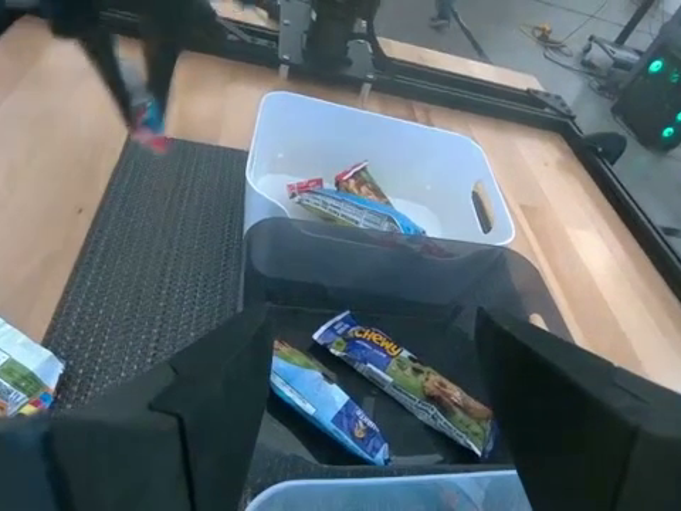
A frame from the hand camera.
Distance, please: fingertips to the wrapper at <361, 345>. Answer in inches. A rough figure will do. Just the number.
8

